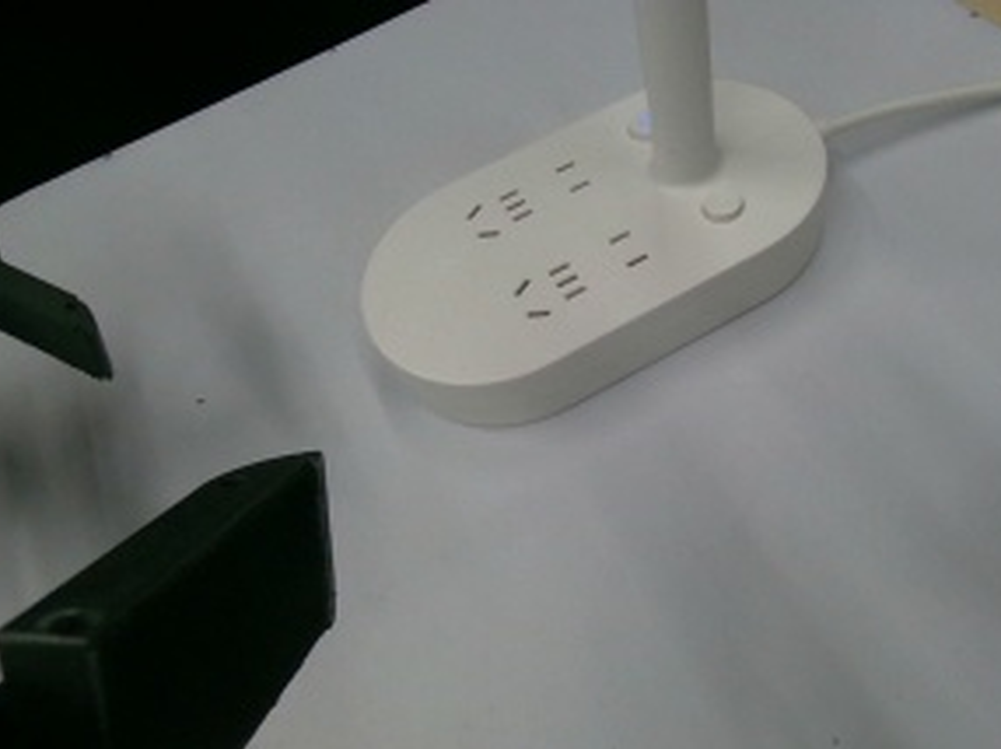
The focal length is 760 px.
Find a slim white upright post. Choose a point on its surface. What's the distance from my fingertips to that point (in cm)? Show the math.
Where the fingertips would meet: pixel (675, 463), depth ~ 11.2 cm
Slim white upright post: pixel (673, 78), depth ~ 24.1 cm
Ahead = object depth - fingertip depth = 24.1 - 11.2 = 12.9 cm
Right of the fingertips ~ 1.0 cm
Down from the fingertips ~ -11.5 cm
Total distance = sqrt(ahead**2 + right**2 + down**2) = sqrt(12.9**2 + 1.0**2 + (-11.5)**2) = 17.3 cm
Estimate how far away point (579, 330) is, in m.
0.255
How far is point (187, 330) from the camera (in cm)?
32.7
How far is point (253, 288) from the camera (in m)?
0.333
